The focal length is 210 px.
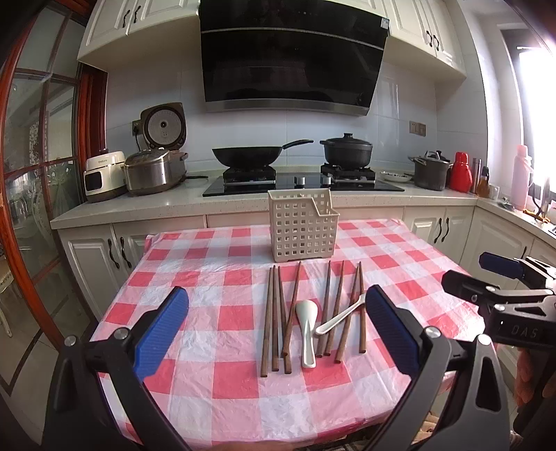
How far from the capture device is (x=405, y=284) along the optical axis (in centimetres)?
37.6

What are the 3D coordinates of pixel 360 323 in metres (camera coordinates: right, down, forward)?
(0.131, 0.149, 0.296)

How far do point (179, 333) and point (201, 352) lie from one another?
0.055m

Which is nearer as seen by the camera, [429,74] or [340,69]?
[340,69]

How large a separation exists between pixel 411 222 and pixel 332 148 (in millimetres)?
477

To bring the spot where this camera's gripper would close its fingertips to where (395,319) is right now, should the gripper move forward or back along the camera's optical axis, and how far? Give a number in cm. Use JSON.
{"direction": "back", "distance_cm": 5.1}

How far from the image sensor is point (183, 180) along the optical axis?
100.0 centimetres

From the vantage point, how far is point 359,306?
33.3 cm

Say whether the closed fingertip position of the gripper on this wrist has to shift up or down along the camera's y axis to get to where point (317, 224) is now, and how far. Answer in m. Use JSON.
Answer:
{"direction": "up", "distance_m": 0.044}

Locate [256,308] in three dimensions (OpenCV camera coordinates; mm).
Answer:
(-35, 134, 343)

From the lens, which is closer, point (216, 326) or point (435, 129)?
point (216, 326)

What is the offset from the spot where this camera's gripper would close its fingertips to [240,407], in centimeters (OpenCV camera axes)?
(-4.1, 16.9, 4.8)

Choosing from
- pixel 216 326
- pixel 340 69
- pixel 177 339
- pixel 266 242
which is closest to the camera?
pixel 177 339

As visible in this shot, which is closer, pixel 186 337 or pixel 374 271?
pixel 186 337

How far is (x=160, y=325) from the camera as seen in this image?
8.0 centimetres

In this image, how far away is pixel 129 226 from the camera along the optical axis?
63.2cm

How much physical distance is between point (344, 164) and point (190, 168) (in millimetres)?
845

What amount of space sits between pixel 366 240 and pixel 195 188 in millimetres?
689

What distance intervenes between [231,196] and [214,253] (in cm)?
23.0

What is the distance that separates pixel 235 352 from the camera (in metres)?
0.256

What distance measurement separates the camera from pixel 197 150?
111.0 cm

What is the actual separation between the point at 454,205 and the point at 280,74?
41.72 inches

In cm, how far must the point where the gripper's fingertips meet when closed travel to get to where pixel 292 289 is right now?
27.4

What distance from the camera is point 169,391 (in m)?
0.183

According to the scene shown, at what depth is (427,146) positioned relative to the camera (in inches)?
49.79

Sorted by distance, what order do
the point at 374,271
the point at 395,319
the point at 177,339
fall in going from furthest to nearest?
the point at 374,271
the point at 177,339
the point at 395,319

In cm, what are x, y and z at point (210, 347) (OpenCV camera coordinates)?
(-9.5, 17.0, 26.1)
